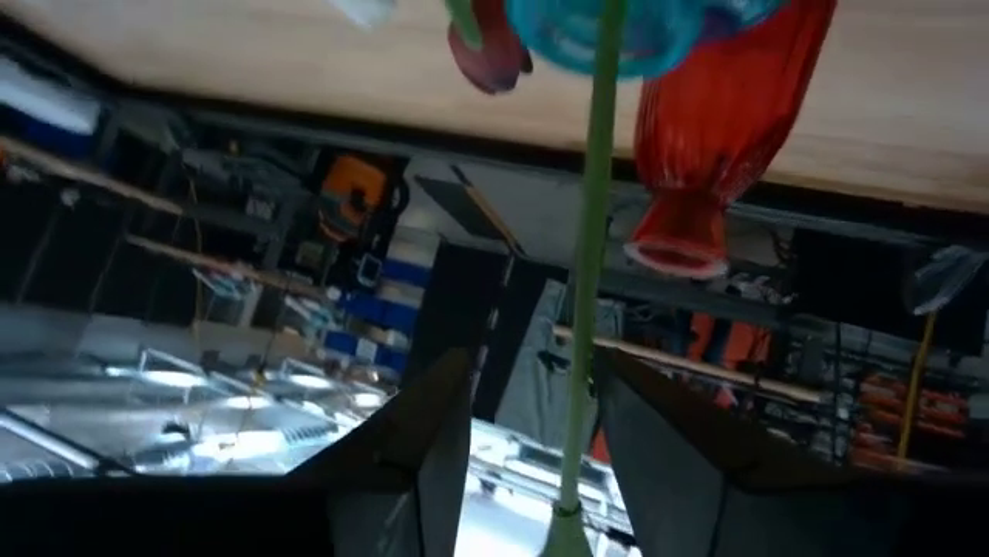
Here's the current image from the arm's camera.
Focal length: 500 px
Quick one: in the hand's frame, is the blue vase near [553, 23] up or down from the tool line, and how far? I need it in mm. Go 72 mm up.
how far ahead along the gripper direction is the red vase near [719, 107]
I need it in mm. About 82 mm, forward only.
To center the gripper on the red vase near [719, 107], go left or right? Right for the red vase near [719, 107].
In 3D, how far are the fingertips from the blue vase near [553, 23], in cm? 8 cm from the fingertips.
